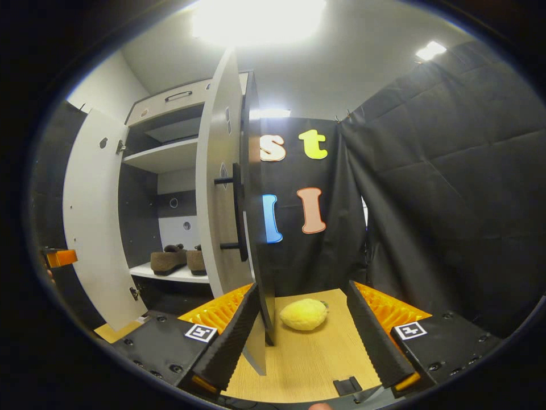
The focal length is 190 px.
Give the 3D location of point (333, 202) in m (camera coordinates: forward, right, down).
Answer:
(1.049, 0.360, -0.018)

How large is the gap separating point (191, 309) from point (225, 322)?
62.5cm

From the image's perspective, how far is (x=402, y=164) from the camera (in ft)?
2.09

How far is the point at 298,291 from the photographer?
3.247 ft

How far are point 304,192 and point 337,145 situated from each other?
18.40 inches

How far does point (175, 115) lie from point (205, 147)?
52.7cm

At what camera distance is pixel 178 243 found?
763mm

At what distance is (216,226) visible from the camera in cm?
23.4

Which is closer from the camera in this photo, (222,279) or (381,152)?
(222,279)

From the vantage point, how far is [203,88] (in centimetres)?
49.7

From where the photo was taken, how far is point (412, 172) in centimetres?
58.6

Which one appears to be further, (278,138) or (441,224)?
(278,138)

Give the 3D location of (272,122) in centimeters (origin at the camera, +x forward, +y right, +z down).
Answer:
(113.3, -2.5, -64.4)

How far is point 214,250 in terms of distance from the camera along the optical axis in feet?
0.69

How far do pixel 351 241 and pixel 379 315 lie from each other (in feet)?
3.36

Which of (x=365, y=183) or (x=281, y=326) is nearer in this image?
(x=281, y=326)

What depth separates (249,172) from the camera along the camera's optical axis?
45.1 cm
